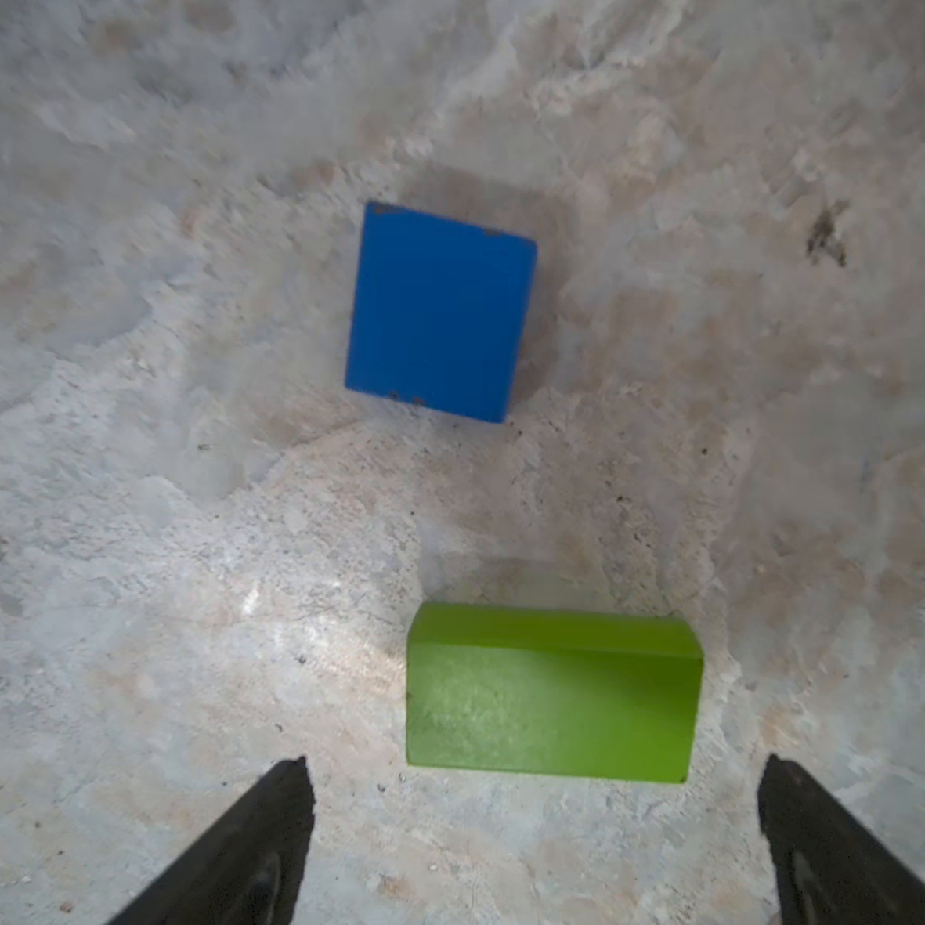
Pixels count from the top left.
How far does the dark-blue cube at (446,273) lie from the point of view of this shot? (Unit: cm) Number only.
9.2
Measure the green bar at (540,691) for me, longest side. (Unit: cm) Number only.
6.0
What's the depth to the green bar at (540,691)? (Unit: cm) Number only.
10.9
